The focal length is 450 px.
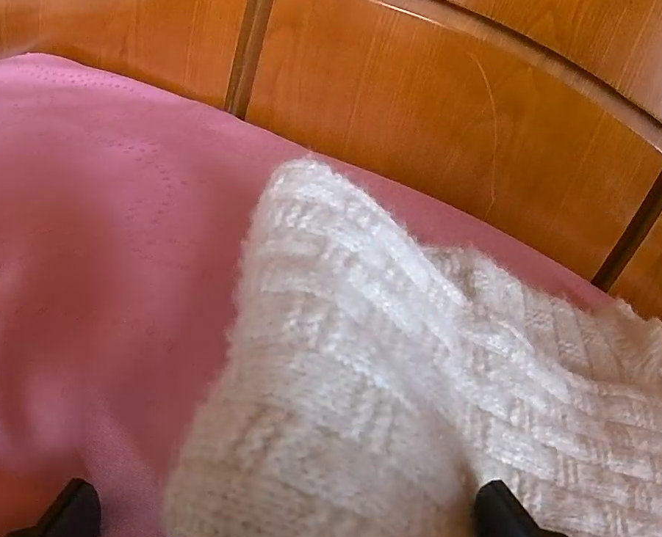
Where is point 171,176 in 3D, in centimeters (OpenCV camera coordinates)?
(-9.4, -5.9, 26.1)

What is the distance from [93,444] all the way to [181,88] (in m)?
0.427

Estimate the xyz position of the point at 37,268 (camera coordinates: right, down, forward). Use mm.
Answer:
(-124, -5, 167)

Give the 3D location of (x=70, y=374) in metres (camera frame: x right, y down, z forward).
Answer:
(-0.088, 0.033, 0.133)

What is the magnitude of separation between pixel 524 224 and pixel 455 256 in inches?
8.77

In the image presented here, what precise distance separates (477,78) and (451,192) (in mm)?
113

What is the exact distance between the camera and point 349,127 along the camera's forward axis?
422 mm

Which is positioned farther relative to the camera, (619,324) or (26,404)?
(619,324)

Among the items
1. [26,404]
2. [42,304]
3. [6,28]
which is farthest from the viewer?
[6,28]

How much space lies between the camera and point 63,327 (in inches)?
5.79

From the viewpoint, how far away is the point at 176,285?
0.185m

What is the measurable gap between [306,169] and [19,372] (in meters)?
0.129

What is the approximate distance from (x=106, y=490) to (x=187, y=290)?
0.095m

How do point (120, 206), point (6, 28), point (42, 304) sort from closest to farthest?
1. point (42, 304)
2. point (120, 206)
3. point (6, 28)

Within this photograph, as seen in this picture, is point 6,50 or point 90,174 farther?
point 6,50

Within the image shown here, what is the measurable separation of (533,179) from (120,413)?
387 millimetres

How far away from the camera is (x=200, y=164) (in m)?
0.284

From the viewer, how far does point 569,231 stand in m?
0.397

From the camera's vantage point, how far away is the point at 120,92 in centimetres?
36.6

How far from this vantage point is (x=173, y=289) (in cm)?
18.3

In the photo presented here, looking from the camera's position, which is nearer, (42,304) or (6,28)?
(42,304)

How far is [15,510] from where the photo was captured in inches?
3.54

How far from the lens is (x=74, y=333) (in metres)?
0.147
